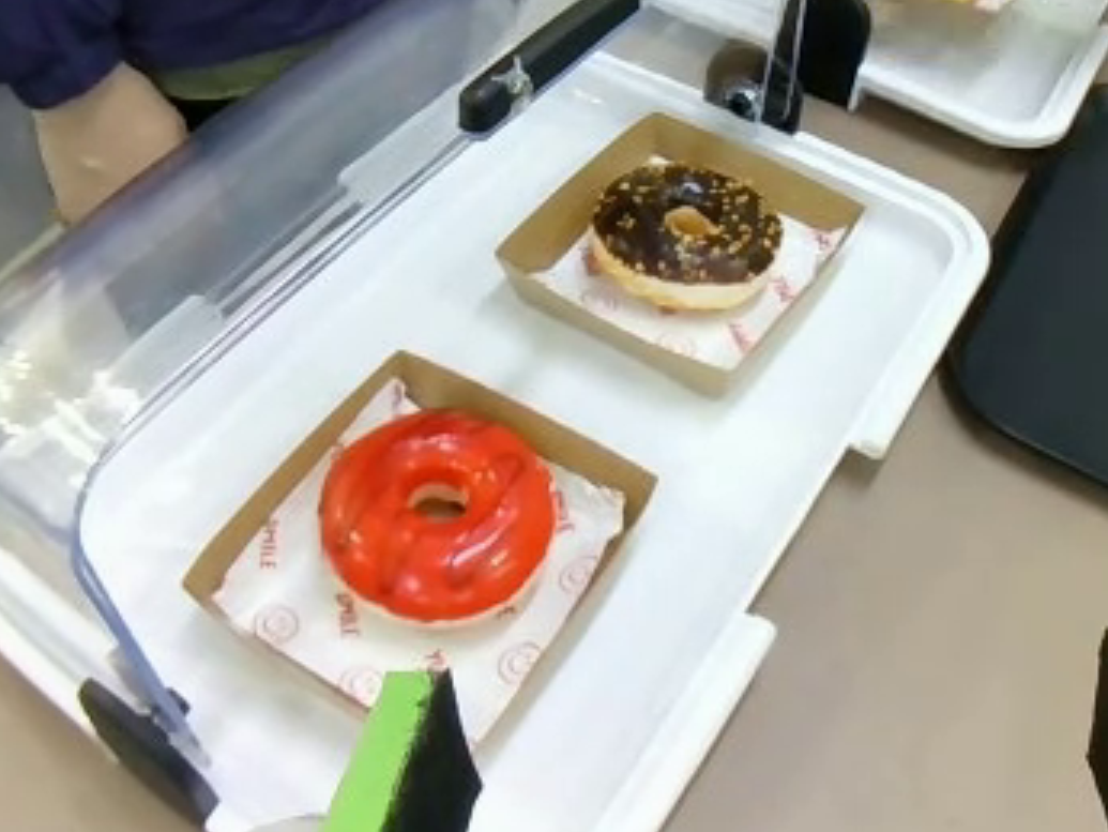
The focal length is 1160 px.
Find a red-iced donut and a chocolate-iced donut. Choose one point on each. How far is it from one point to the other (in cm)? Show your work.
Red-iced donut: pixel (438, 505), depth: about 44.5 cm
Chocolate-iced donut: pixel (679, 232), depth: about 56.0 cm
Gap in the image plane: about 14.8 cm
Depth gap = 56.0 - 44.5 = 11.5 cm
Total distance = sqrt(gap in the image plane^2 + depth gap^2) = sqrt(14.8^2 + 11.5^2) = 18.7 cm
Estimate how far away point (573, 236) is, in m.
0.575
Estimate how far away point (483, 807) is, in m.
0.386
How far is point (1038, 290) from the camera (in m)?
0.607
